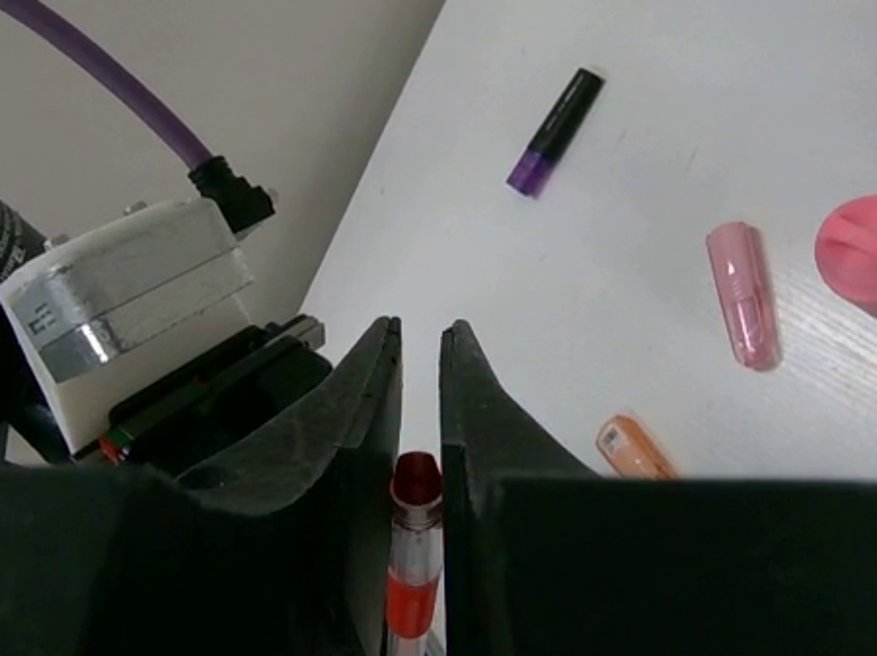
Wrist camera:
For a two-finger grasp, how wide is the pink-capped cylinder at (735, 254)? [cm] Digits only.
2.6
Longest visible extent of the pink-capped cylinder at (735, 254)? [cm] Digits only.
8.7
I want to know how far the pink-capped cylinder at (735, 254) is from the camera. [cm] Digits only.
43.8
How much distance separates the camera from the purple highlighter? [cm] Digits only.
57.6
